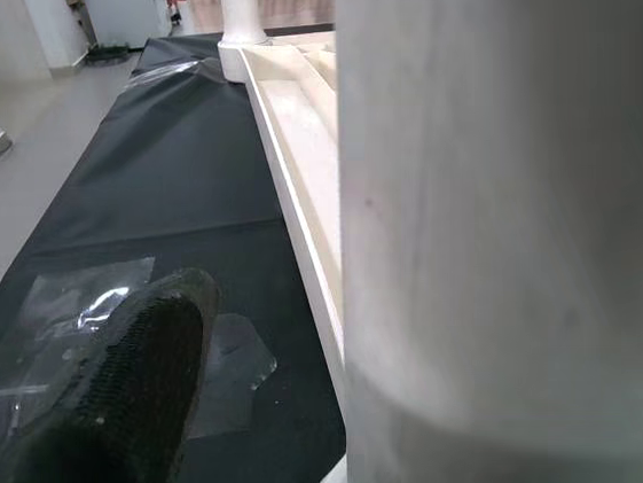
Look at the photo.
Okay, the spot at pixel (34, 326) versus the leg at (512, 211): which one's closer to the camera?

The leg at (512, 211)

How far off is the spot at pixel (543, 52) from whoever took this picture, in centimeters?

6 cm

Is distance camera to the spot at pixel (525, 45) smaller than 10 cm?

Yes

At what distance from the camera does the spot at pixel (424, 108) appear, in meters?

0.08 m

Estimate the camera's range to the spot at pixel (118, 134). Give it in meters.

0.42 m

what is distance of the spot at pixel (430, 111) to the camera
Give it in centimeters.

8 cm

